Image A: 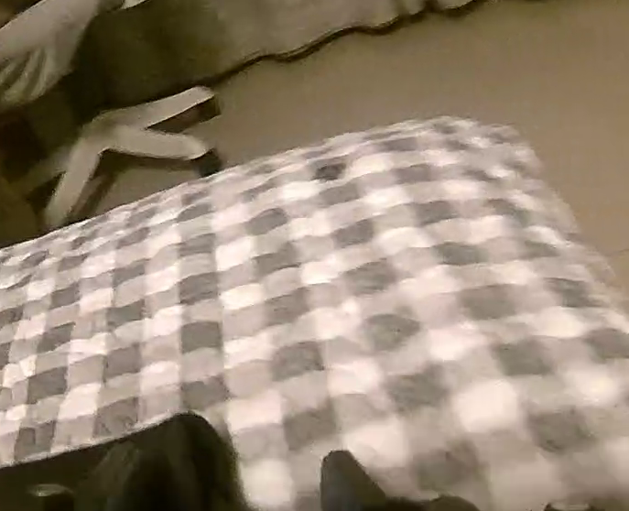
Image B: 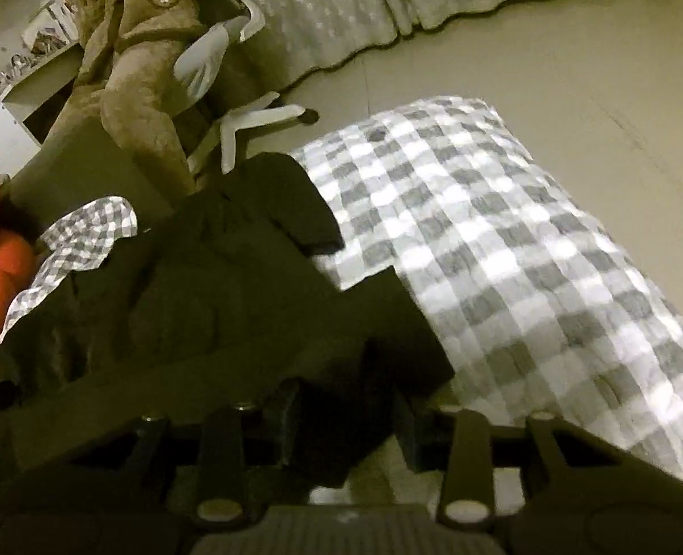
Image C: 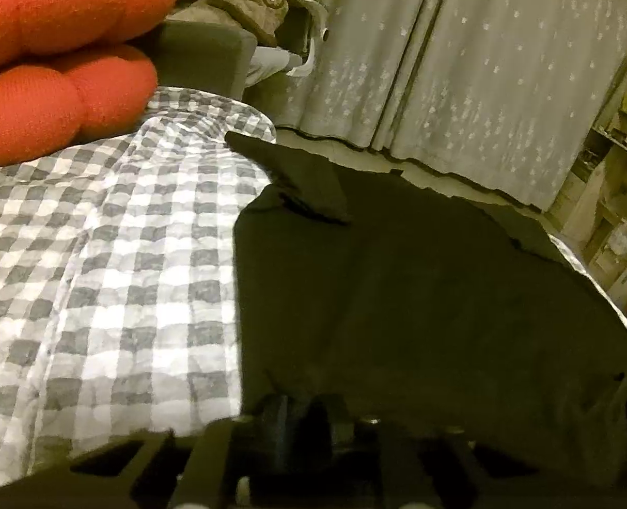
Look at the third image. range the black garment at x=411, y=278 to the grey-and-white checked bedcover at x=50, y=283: 23.6 cm
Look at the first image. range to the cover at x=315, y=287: 24.5 cm
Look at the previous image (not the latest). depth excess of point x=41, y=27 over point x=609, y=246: 101.8 cm
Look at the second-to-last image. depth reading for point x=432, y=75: 121.7 cm
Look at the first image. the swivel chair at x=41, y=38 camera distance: 99.6 cm
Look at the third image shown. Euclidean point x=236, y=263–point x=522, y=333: 20.8 cm
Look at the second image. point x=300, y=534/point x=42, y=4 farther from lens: point x=42, y=4
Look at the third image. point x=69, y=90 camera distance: 30.0 cm
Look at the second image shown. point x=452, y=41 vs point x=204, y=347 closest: point x=204, y=347
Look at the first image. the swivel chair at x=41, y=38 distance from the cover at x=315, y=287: 93.9 cm
